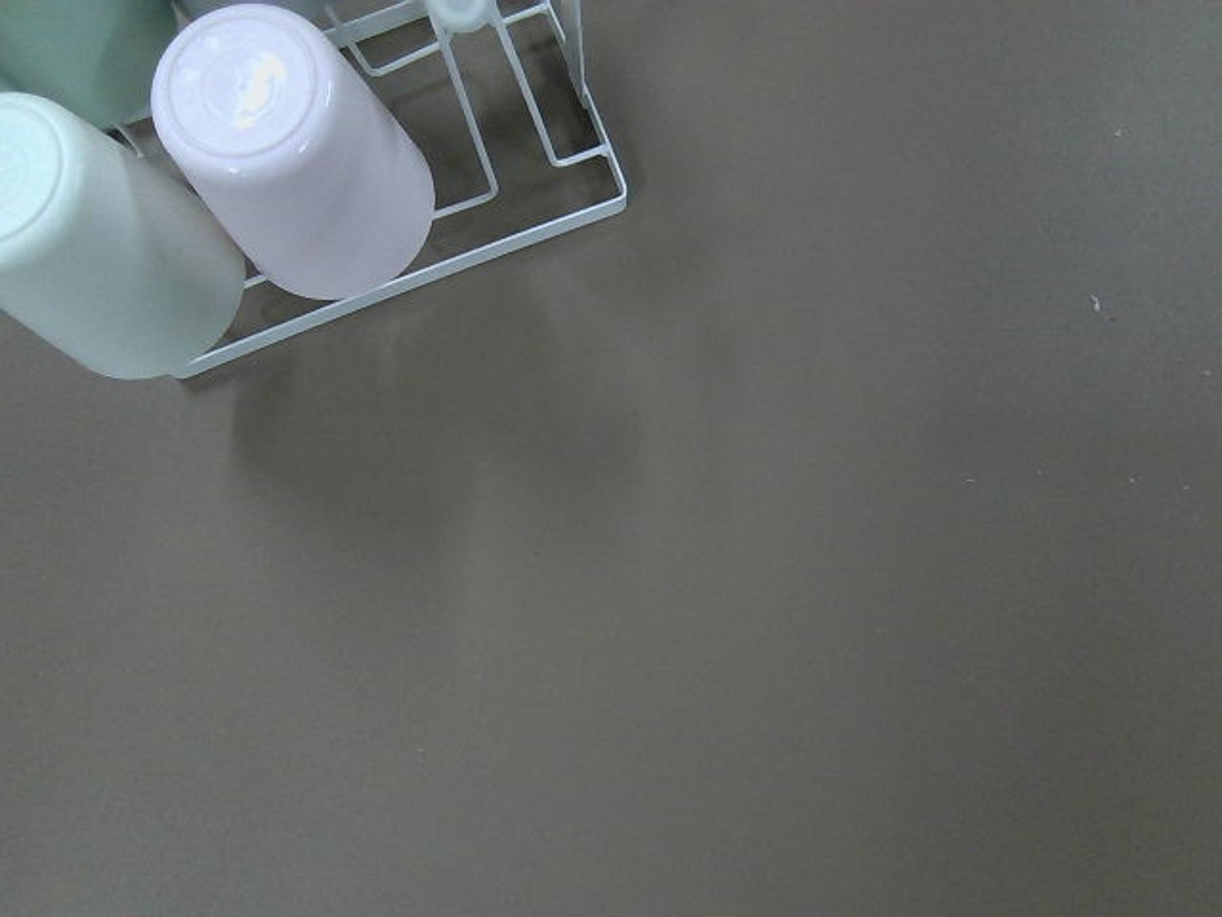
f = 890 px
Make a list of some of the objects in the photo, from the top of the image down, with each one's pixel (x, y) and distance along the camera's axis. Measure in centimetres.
1. white wire cup rack: [573, 149]; 42.6 cm
2. pale pink cup: [291, 151]; 25.9 cm
3. pale green cup: [105, 256]; 27.4 cm

